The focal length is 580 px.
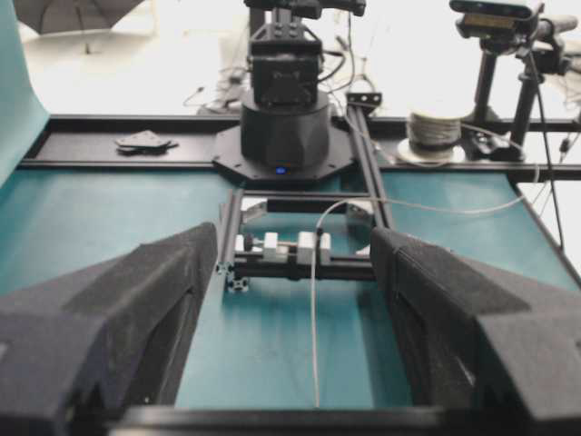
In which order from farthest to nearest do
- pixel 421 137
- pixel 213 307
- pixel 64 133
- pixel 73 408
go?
pixel 64 133 → pixel 421 137 → pixel 213 307 → pixel 73 408

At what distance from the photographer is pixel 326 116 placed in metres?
0.761

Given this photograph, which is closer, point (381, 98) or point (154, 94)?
point (381, 98)

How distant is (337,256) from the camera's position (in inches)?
23.11

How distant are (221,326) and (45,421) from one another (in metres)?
0.468

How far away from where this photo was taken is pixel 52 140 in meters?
0.886

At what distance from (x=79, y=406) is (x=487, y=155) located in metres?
0.830

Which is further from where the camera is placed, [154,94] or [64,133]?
[154,94]

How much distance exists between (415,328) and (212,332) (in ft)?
1.383

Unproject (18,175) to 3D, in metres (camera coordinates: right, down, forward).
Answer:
(-0.362, -0.053, 0.795)

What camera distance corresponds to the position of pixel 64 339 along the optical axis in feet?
0.297

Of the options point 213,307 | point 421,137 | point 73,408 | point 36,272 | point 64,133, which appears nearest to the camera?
point 73,408

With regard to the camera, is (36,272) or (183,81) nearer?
(36,272)

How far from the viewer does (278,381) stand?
489 mm

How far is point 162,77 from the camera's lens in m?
1.519

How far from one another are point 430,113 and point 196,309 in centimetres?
69.6

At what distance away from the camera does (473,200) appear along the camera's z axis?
0.753 meters

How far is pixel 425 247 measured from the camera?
136 millimetres

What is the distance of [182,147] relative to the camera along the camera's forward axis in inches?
33.99

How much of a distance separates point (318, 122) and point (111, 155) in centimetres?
31.2

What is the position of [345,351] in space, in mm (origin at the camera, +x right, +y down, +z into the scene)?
(58, 124, 520)

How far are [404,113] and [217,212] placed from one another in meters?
0.443

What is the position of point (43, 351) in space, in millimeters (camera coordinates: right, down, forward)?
(-37, 21, 90)
